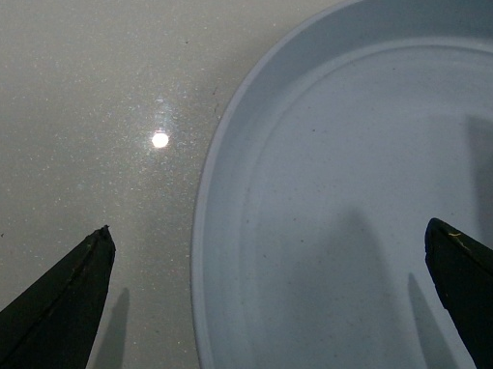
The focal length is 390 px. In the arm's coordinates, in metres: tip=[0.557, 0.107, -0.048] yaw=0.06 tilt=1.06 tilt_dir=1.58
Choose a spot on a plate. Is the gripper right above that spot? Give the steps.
Plate: pixel (368, 127)
Going straight down, the gripper lands at: (247, 240)
Gap right in the image: about 0.046 m
Gap up in the image: about 0.044 m
Image right, in the arm's axes = (cos(yaw), sin(yaw)) = (cos(0.06), sin(0.06)) = (0.998, 0.060)
Image up, in the arm's axes = (-sin(yaw), cos(yaw)) = (-0.060, 0.998)
Move = gap right * image right + gap up * image up = 0.046 * (0.998, 0.060) + 0.044 * (-0.060, 0.998) = (0.043, 0.047) m
Target = tip + move = (0.557, 0.107) + (0.043, 0.047) = (0.600, 0.154) m
Distance to move = sqrt(0.043^2 + 0.047^2) = 0.064 m
Lined up (within 0.02 m)? 0.064 >= 0.02, so no
